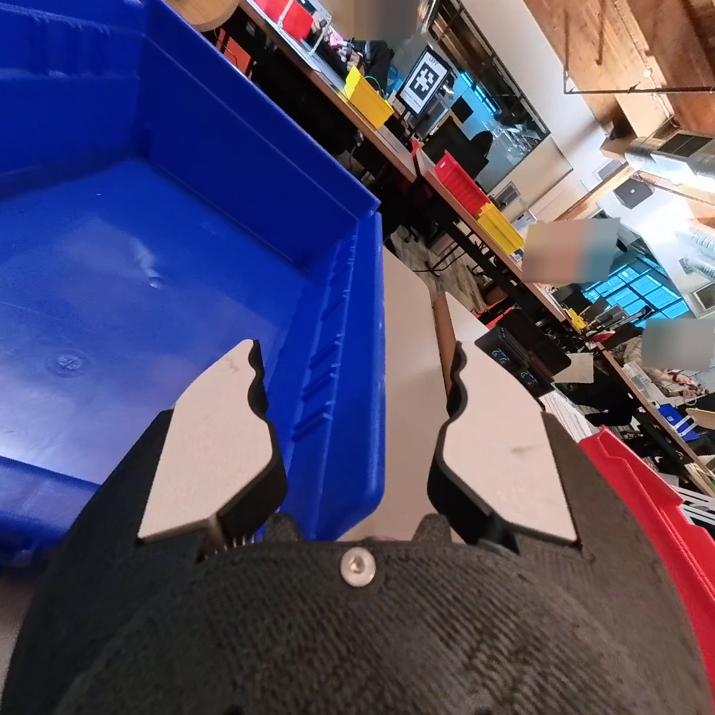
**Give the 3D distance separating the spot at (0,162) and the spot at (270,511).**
0.25 m

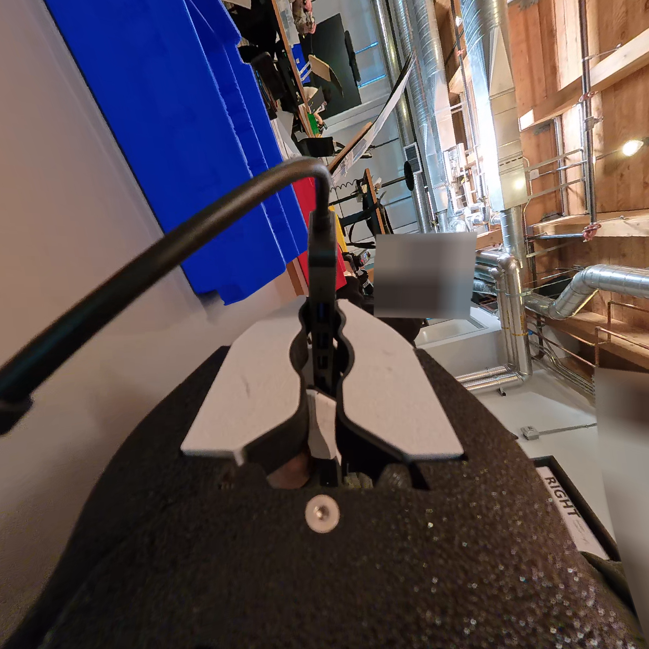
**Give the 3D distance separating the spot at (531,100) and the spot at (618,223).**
2.00 m

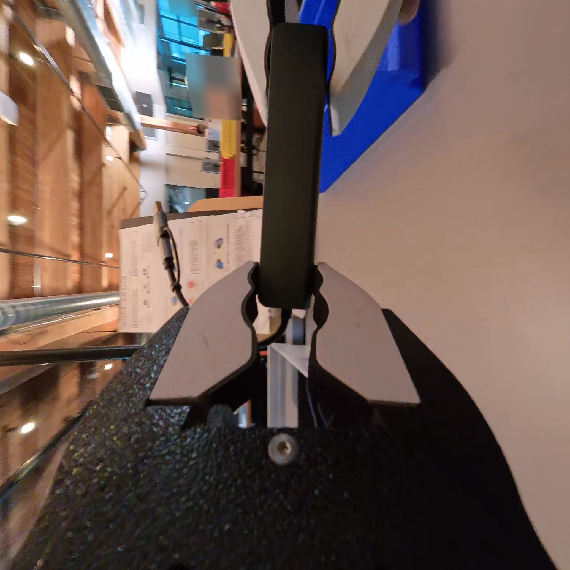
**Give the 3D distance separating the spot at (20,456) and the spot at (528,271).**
5.43 m

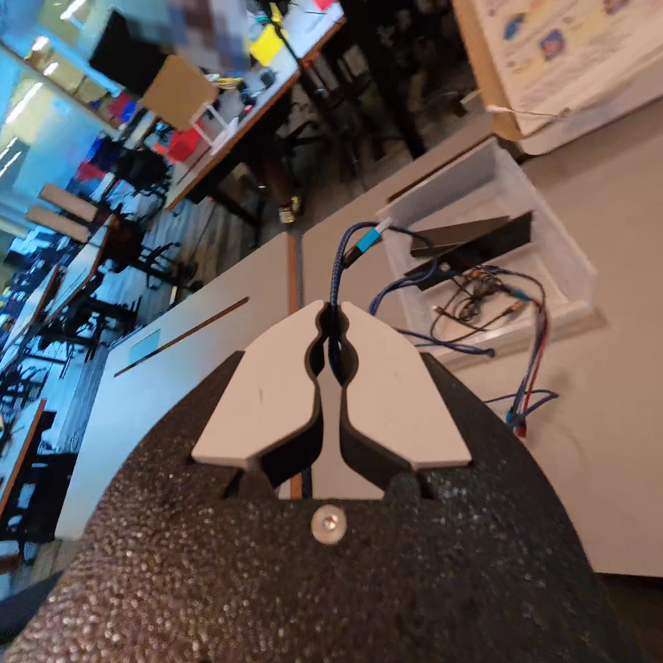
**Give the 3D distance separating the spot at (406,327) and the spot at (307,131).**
2.55 m

